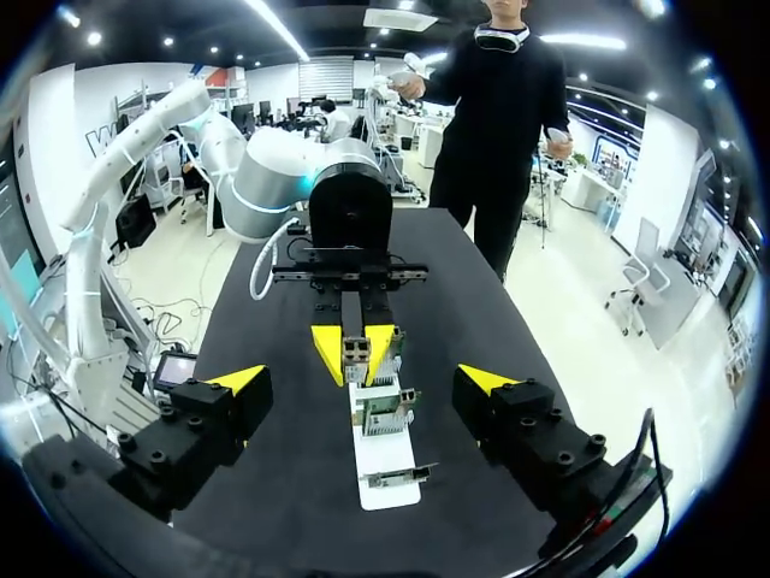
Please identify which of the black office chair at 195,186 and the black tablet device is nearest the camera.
The black tablet device.
